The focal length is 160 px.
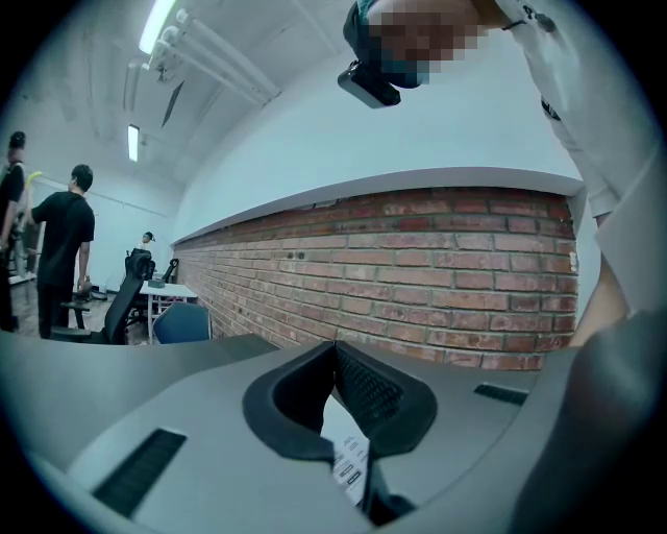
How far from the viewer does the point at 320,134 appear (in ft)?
2.022

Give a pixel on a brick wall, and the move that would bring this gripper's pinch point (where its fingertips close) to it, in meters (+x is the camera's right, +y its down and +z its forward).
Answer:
(418, 271), offset (0.266, -0.029, 0.366)

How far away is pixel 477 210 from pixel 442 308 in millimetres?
349

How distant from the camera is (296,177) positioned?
62.9 cm

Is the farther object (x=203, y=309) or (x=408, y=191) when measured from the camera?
(x=203, y=309)

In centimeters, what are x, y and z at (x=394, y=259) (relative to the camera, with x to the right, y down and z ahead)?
(20.7, -1.7, 51.9)

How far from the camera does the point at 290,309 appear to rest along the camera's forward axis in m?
0.697

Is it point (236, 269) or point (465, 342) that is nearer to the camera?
point (465, 342)

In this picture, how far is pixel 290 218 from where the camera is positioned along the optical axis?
31.60 inches

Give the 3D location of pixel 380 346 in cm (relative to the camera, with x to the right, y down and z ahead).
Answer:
(15.8, 28.0, 48.6)

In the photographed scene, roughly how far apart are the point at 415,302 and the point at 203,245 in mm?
2111

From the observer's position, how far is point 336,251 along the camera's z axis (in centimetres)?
63.3

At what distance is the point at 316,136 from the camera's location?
62.7cm

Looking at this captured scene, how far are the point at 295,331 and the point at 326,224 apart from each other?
1.619ft

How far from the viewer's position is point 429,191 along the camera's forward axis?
1.599 ft

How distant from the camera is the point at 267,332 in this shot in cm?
75.0

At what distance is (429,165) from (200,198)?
2384 millimetres

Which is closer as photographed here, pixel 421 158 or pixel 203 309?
pixel 421 158
